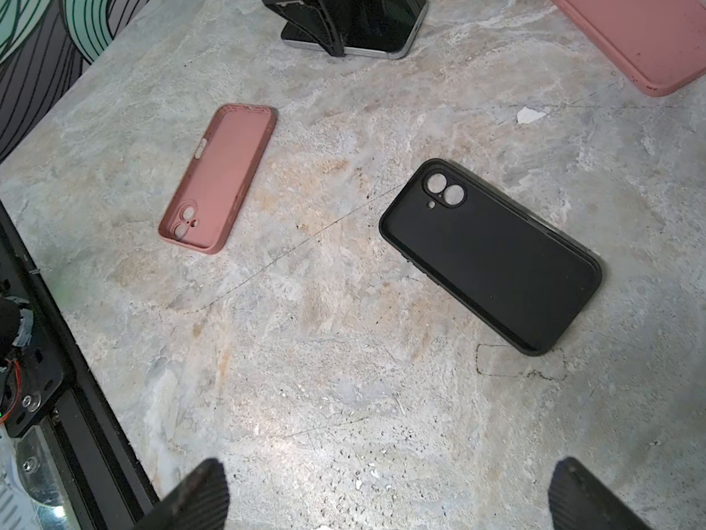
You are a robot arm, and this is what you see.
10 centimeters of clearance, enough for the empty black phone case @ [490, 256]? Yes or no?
yes
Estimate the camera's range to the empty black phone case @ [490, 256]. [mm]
~274 millimeters
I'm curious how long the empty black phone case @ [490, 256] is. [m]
~0.153 meters
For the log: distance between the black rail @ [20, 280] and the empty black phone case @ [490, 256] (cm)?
~48.5 centimeters
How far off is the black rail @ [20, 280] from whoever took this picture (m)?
~0.408 meters
